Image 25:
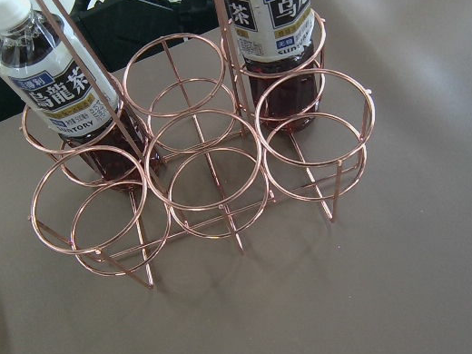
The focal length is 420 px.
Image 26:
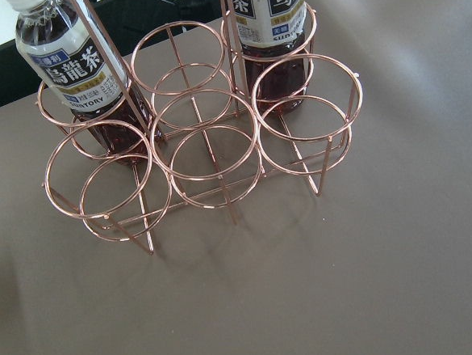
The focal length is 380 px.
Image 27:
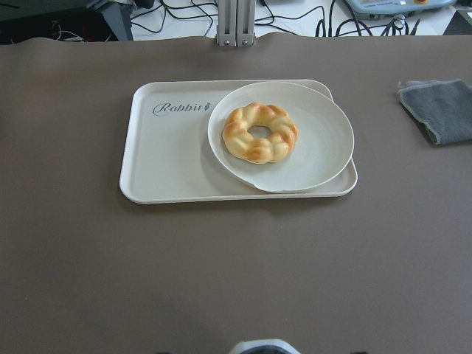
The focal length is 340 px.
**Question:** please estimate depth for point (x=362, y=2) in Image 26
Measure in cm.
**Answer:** 49.0

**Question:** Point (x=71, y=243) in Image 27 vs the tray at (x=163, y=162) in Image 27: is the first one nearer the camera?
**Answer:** Yep

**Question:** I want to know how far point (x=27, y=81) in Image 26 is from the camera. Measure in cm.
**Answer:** 50.8

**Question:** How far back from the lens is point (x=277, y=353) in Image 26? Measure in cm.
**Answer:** 32.8

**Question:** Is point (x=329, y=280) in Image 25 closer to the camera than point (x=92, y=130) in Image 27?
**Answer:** Yep

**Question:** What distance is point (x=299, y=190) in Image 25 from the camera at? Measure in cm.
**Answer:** 40.7

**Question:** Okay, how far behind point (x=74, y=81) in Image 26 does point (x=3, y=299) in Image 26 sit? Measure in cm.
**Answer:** 8.1

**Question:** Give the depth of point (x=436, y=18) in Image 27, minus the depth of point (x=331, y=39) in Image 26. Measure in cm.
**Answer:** 42.0

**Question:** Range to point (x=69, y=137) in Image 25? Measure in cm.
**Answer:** 34.6

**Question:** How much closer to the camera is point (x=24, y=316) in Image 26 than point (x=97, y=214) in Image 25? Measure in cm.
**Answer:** 6.7

